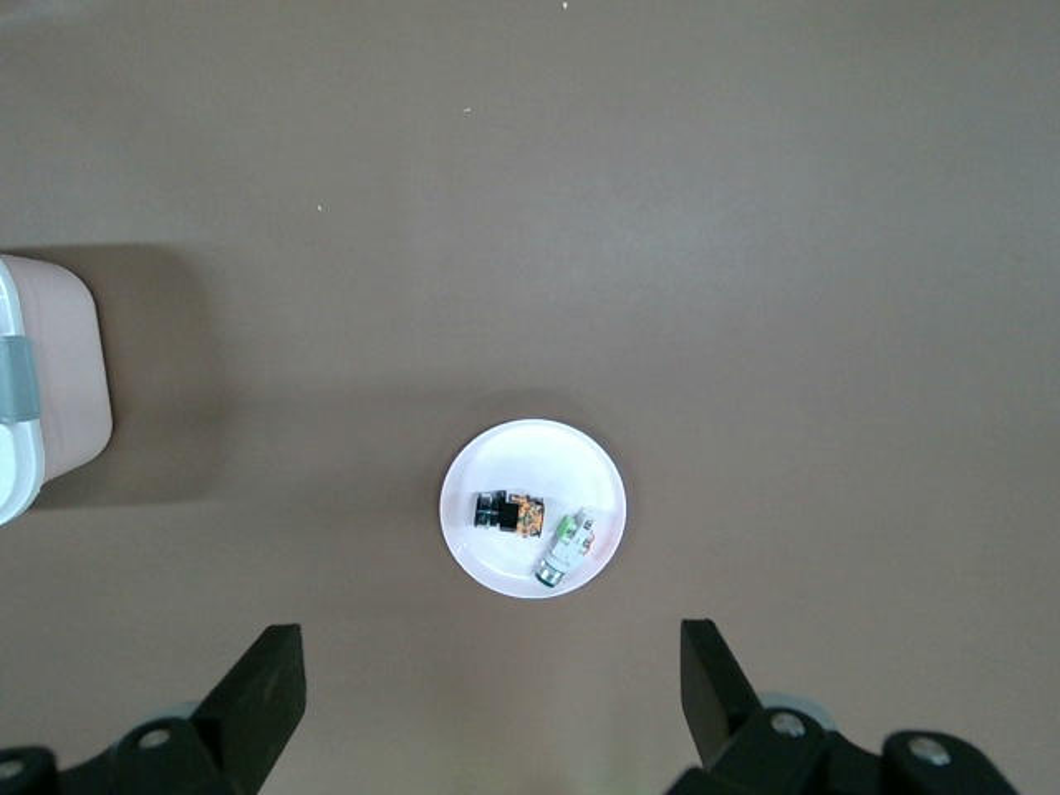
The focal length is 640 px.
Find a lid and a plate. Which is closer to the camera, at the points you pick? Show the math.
Lid: at (20, 398), depth ≈ 47.9 cm
Plate: at (547, 459), depth ≈ 63.9 cm
Comparison: 47.9 < 63.9
Answer: lid
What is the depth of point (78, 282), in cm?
59.9
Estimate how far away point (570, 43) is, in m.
0.586
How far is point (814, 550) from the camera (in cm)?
66.0
